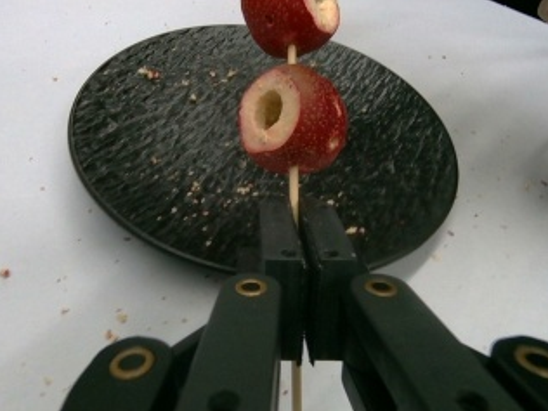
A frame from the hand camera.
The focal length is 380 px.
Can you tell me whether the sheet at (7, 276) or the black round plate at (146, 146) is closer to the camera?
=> The sheet sits closer.
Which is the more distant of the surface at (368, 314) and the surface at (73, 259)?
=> The surface at (73, 259), by depth.
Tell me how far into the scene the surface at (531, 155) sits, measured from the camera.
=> The surface at (531, 155) sits about 262 millimetres away.
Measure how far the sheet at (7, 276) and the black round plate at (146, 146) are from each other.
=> They're about 86 millimetres apart.
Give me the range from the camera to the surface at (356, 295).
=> Around 69 millimetres.
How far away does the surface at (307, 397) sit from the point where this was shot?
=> Its depth is about 134 millimetres.
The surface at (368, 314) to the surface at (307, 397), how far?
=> That's roughly 87 millimetres.
